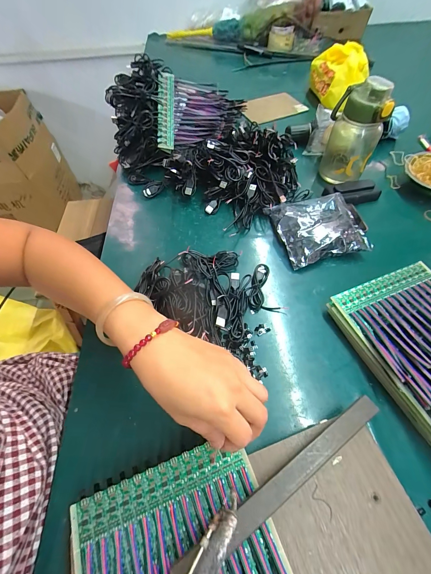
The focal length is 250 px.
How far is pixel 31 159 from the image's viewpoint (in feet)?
3.579

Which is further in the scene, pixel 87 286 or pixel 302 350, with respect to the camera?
pixel 302 350

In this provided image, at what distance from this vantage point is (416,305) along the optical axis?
13.85 inches

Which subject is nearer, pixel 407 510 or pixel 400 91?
pixel 407 510

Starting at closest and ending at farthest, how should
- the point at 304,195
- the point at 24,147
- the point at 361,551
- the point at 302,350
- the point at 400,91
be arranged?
1. the point at 361,551
2. the point at 302,350
3. the point at 304,195
4. the point at 400,91
5. the point at 24,147

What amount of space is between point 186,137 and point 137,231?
240 mm

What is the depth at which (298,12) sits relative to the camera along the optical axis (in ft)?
2.601

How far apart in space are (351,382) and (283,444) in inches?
4.98

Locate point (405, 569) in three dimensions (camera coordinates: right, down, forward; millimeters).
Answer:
(159, 237, 214)

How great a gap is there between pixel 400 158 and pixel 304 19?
2.047 ft

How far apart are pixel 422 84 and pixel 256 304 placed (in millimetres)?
939

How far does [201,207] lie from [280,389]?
0.358m

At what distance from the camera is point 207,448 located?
0.257 m

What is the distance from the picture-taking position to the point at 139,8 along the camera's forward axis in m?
0.624

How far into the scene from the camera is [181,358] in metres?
0.220

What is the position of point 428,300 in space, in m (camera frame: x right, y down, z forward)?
(0.299, 0.019, 0.357)

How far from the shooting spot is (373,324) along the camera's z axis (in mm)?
340

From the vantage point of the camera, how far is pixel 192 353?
226mm

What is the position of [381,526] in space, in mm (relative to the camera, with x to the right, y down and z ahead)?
(148, 215, 228)

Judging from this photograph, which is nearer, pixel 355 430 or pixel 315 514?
pixel 315 514

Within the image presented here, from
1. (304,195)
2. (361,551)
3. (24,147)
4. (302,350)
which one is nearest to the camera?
(361,551)

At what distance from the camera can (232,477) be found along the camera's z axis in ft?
0.805

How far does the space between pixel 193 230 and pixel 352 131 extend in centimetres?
36.5
